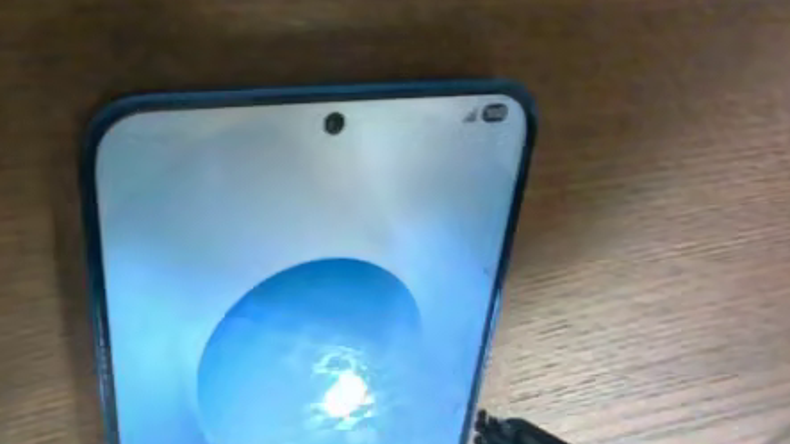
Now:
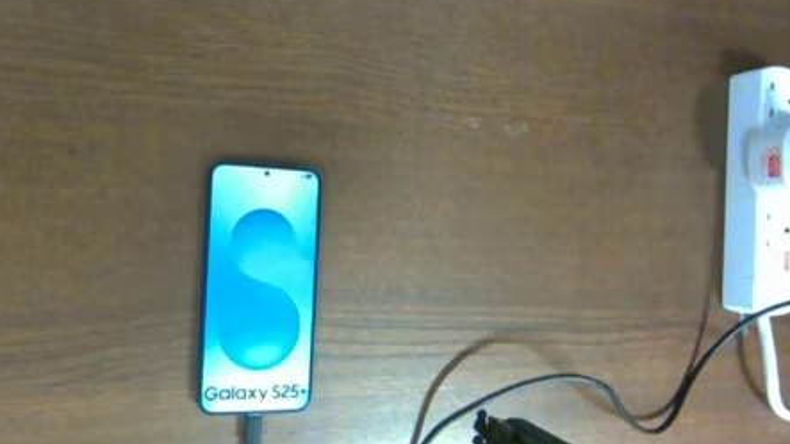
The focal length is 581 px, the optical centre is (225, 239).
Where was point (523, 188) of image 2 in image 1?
out of view
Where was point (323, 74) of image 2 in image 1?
out of view
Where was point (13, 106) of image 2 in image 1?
out of view
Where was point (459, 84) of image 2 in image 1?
out of view
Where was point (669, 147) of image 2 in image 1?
out of view
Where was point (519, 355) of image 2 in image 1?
out of view
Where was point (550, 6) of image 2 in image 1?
out of view
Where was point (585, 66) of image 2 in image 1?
out of view
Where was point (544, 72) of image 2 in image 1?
out of view
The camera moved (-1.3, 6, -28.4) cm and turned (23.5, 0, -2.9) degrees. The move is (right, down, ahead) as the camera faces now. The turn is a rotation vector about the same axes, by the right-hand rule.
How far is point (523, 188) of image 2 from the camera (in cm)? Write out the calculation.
Match in image 1: out of view, so can't triangulate
Estimated depth ≈ 43.8 cm
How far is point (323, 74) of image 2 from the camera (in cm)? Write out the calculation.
Match in image 1: out of view, so can't triangulate
Estimated depth ≈ 39.2 cm
